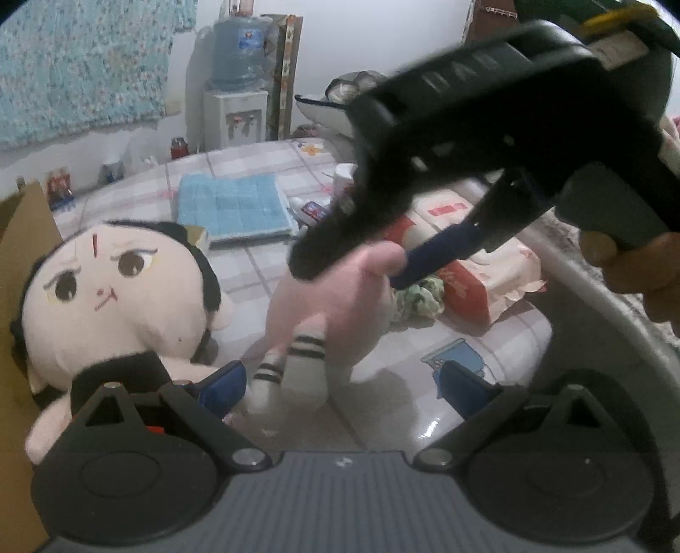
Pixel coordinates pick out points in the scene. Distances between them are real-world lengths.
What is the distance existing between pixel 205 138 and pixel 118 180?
1.793 ft

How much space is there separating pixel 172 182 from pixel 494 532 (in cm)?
54.2

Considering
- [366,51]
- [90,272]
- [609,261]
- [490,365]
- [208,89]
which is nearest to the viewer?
[609,261]

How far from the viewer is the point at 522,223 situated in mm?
145

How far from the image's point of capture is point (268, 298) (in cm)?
30.0

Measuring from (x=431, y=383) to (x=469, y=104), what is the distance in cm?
22.4

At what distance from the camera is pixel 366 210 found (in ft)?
0.298

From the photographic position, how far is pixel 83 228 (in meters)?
0.340

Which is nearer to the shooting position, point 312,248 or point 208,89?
point 312,248

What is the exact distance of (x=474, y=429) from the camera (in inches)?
2.69

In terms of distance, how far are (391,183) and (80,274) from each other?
18.6 centimetres

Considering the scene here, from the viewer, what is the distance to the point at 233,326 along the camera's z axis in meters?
0.270

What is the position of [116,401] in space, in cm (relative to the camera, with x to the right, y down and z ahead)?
(-6.8, 3.3, 7.4)

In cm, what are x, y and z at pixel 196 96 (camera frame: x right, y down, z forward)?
(-79.1, -106.5, 134.7)

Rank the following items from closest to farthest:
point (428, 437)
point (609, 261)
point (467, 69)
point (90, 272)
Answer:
point (467, 69) < point (609, 261) < point (90, 272) < point (428, 437)

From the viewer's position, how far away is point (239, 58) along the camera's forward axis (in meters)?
1.182

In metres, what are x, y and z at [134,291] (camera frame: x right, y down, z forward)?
(-0.120, -0.001, 0.155)

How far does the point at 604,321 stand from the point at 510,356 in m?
0.150

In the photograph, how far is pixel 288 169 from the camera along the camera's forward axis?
490 mm

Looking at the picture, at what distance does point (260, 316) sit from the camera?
0.926ft

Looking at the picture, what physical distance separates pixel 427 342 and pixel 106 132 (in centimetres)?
177.0

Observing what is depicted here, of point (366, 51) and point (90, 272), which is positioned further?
point (366, 51)

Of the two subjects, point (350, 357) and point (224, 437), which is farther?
point (350, 357)
